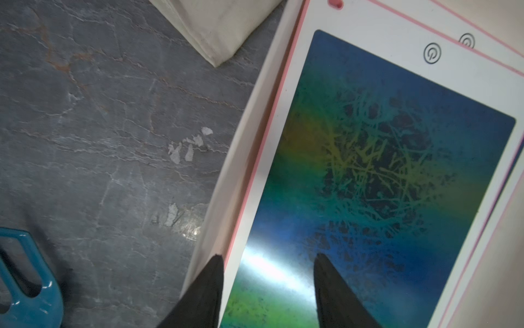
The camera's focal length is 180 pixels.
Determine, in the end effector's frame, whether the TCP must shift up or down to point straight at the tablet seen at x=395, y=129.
up

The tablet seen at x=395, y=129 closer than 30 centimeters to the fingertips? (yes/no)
yes

